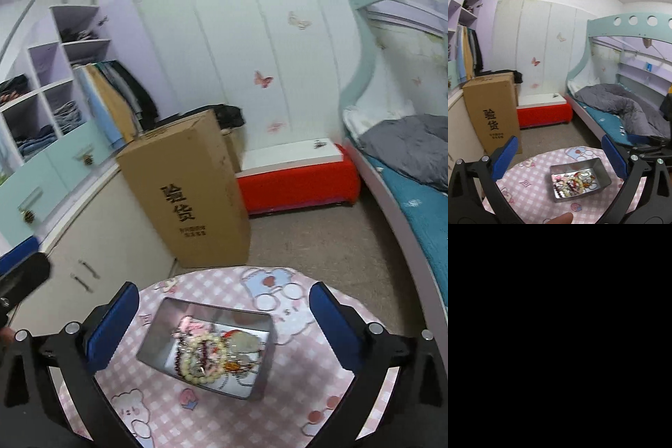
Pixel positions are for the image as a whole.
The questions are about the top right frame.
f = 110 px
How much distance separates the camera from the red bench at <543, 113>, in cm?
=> 135.9 centimetres
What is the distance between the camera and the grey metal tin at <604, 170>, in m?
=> 0.240 metres
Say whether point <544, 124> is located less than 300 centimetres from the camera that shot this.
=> yep
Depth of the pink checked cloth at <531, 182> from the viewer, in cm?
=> 24.9 centimetres
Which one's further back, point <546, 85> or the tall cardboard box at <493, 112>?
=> point <546, 85>
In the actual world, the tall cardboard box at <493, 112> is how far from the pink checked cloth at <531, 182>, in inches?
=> 28.1 inches
